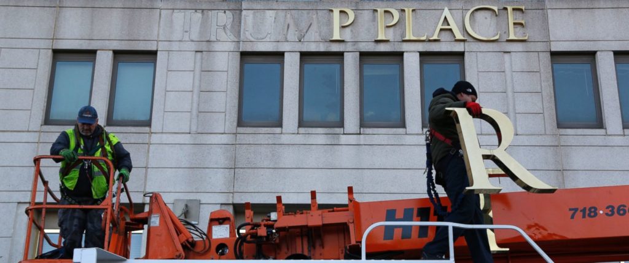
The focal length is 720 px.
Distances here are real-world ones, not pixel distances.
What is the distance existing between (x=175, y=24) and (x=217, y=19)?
0.79m

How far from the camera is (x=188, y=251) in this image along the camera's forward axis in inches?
284

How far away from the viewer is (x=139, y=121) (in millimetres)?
13031

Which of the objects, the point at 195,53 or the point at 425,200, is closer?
the point at 425,200

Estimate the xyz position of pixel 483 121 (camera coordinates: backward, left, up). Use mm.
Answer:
(-12812, -3015, 170)

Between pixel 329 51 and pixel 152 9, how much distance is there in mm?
3394

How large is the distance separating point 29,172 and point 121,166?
18.4 feet

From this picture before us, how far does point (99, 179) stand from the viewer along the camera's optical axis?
7.39 m

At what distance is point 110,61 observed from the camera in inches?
520

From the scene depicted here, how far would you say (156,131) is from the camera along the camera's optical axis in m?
12.7

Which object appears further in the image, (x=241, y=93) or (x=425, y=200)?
(x=241, y=93)

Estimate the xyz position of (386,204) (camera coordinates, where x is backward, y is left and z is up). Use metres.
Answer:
(-6.80, -0.68, -0.69)

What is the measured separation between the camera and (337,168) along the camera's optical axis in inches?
490

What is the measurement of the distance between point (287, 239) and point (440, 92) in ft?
6.92

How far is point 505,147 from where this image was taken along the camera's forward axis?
6.34 meters

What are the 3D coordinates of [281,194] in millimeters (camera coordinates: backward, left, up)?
(-12352, 577, -1085)

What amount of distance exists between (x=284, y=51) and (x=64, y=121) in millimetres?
4201

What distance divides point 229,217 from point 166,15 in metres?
6.84

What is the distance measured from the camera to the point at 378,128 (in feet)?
41.8

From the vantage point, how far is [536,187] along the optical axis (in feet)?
19.9
